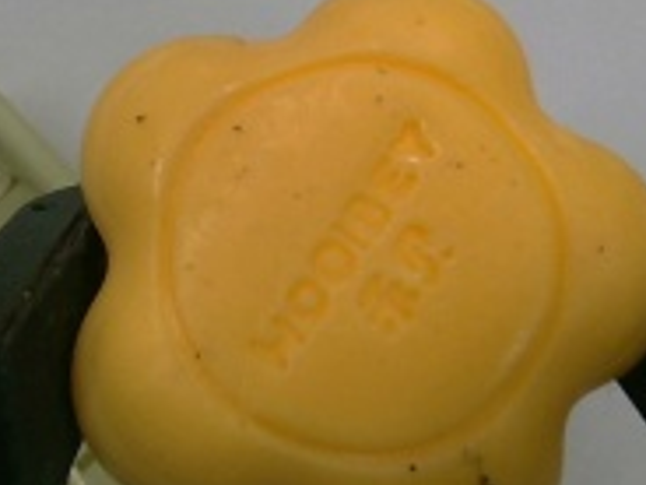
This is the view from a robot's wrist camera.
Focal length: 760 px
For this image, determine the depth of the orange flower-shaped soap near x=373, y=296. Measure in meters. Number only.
0.068

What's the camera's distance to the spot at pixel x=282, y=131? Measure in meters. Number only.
0.069

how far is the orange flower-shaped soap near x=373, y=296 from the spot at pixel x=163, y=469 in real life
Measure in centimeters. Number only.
2.4

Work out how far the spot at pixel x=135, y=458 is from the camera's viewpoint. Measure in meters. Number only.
0.069

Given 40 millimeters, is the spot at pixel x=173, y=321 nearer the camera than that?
no

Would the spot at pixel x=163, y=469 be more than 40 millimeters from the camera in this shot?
yes

